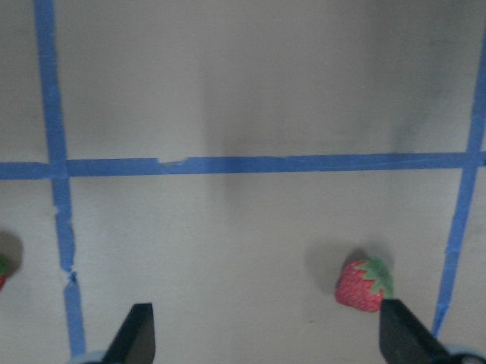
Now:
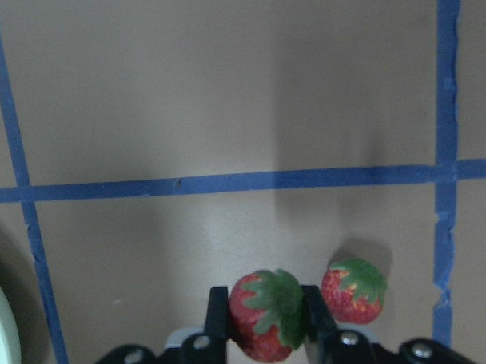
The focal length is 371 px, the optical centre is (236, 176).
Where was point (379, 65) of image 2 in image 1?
out of view
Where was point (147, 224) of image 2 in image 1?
out of view
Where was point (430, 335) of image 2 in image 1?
[63, 313]
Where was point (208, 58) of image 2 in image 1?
out of view
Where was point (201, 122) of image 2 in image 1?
out of view
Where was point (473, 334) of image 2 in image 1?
[100, 310]
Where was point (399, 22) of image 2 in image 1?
[0, 29]
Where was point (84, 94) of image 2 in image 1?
out of view
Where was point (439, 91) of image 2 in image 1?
[44, 96]
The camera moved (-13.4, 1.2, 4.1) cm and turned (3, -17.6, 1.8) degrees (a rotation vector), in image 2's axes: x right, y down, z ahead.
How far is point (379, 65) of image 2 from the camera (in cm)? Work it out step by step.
In image 1: out of view, so can't triangulate
Estimated depth ~ 17.8 cm
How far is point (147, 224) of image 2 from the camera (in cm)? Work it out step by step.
In image 1: out of view, so can't triangulate
Estimated depth ~ 21.7 cm
